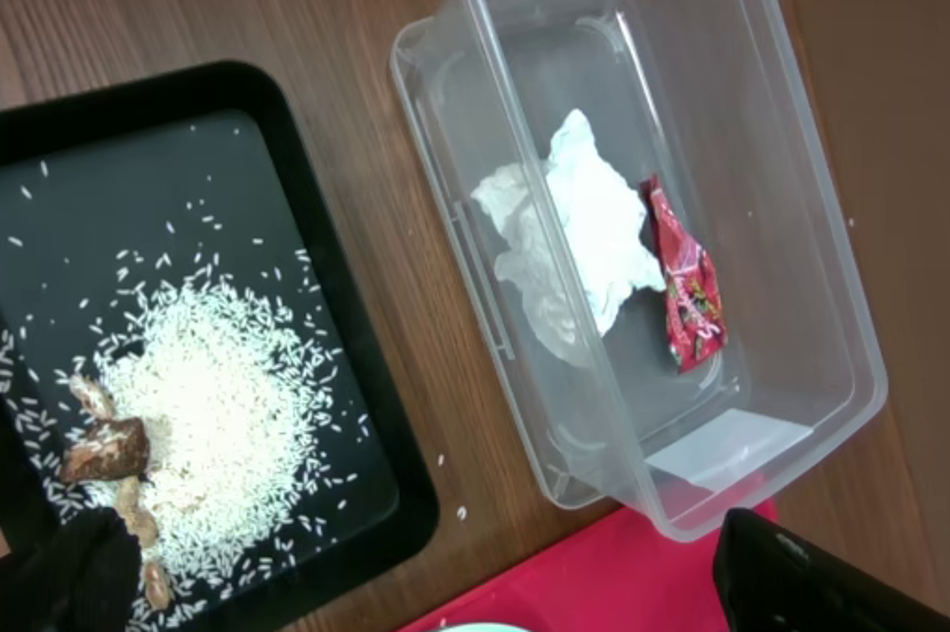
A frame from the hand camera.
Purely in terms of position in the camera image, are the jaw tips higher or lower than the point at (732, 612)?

In the camera image, the jaw tips appear higher than the point at (732, 612).

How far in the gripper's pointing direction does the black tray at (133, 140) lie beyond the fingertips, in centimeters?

It's 25.4 centimeters.

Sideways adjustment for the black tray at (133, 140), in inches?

Around 6.0 inches left.

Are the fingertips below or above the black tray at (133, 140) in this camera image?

In the camera image, the fingertips are below the black tray at (133, 140).

